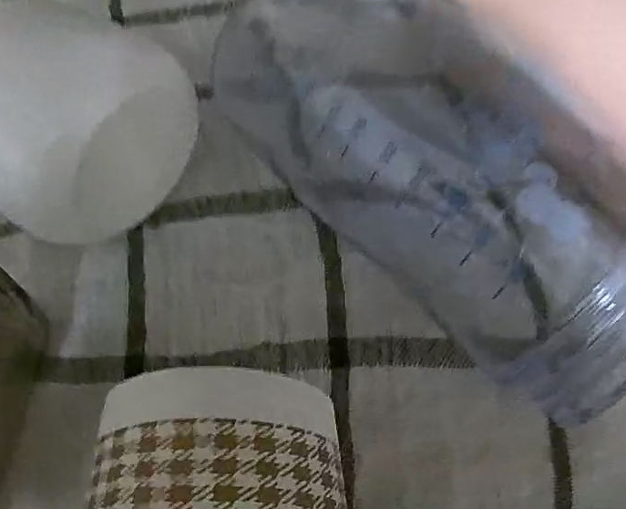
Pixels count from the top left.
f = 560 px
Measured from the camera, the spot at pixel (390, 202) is 11.5 centimetres away.
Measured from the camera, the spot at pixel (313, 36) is 12.2 centimetres away.
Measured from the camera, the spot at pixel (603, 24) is 12.6 centimetres away.
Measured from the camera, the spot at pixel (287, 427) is 9.5 centimetres away.
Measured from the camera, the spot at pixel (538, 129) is 11.3 centimetres away.
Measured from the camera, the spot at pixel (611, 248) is 9.8 centimetres away.
